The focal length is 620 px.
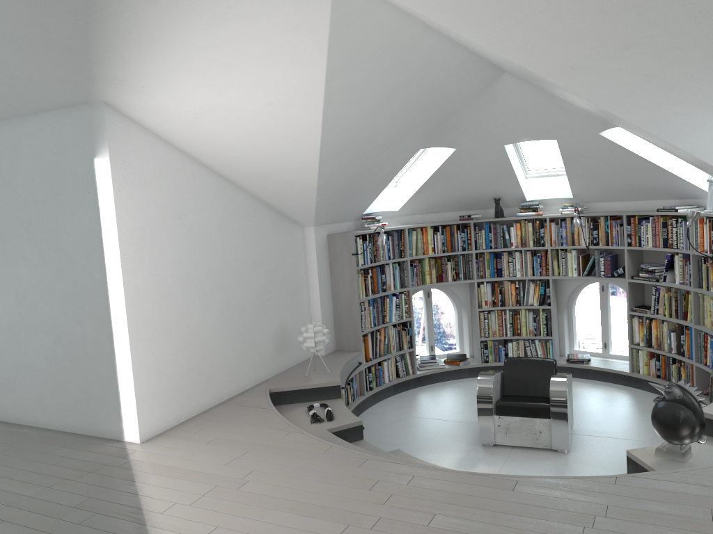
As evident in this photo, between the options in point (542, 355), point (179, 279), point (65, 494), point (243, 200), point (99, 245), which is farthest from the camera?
point (542, 355)

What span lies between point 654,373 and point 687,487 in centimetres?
381

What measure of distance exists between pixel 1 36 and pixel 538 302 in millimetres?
6401

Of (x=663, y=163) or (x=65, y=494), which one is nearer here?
(x=65, y=494)

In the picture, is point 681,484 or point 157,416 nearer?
point 681,484

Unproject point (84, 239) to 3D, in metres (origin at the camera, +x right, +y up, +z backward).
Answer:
(-2.11, 0.07, -4.80)

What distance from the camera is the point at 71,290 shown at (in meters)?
4.93

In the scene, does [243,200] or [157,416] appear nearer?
[157,416]

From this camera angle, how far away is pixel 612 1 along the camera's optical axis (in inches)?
116

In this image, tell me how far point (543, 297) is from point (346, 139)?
13.2 feet

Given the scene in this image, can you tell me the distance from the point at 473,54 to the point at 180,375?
360 cm

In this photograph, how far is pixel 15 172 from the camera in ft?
16.7

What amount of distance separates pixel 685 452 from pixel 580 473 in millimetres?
1204

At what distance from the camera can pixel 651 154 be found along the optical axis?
625 cm

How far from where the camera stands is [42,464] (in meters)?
4.49

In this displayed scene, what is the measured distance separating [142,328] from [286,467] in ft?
5.31

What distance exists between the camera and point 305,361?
681 centimetres

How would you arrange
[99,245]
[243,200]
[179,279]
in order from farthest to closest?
[243,200], [179,279], [99,245]

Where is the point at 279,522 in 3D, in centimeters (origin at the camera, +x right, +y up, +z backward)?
(-43, -153, -343)

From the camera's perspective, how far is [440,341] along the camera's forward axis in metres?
27.0

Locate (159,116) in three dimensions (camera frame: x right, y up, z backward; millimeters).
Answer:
(-1494, 1004, -4686)

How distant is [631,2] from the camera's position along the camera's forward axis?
2.94 m

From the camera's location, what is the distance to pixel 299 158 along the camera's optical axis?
5134 millimetres
